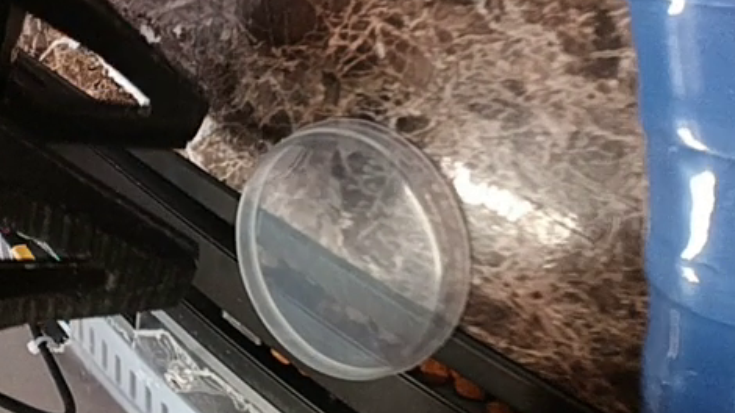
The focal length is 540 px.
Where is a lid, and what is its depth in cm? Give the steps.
Position in the image: (354, 244)
Opposite edges: (317, 124), (389, 373)
Span in pixels = sqrt((389 - 317)^2 + (373 - 124)^2) = 259 px
Real span: about 6.5 cm
Distance = focal length * real span / span in pixels = 540 * 6.5 / 259 = 13.6 cm
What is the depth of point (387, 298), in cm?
13.0
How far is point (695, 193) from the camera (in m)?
0.07
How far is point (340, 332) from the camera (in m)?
0.14
